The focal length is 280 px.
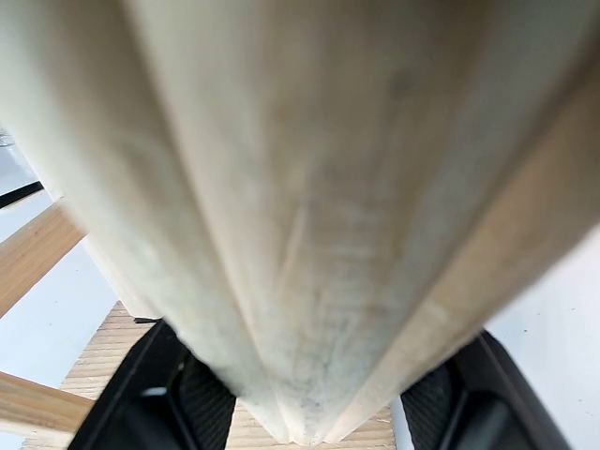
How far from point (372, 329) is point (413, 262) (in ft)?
0.05

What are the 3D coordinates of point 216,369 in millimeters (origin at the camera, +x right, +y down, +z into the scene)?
(-21, 28, 62)

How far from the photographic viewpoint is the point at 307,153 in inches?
1.30

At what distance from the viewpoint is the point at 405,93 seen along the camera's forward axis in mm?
30

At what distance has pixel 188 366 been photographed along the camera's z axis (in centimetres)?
5.6

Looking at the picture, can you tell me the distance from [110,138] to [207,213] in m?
0.01

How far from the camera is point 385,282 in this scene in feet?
0.14

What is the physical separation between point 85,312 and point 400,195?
33.4cm

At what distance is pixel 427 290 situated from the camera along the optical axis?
4.5 centimetres

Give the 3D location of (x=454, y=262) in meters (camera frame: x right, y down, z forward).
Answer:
(0.021, 0.003, 0.042)

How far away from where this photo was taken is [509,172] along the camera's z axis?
1.44 inches

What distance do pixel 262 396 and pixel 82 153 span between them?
60 millimetres

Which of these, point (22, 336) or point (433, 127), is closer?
point (433, 127)

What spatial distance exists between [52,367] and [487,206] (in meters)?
0.32

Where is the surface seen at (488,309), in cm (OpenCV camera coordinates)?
(3.1, 1.2, 4.9)

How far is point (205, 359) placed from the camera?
2.35 inches

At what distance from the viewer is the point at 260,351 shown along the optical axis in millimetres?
56

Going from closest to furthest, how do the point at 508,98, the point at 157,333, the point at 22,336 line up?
the point at 508,98 < the point at 157,333 < the point at 22,336

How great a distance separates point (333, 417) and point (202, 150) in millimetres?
71

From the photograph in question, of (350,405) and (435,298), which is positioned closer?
(435,298)

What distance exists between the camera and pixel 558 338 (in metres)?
0.22

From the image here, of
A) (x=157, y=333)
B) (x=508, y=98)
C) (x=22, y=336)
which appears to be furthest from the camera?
(x=22, y=336)

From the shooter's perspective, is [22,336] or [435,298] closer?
[435,298]
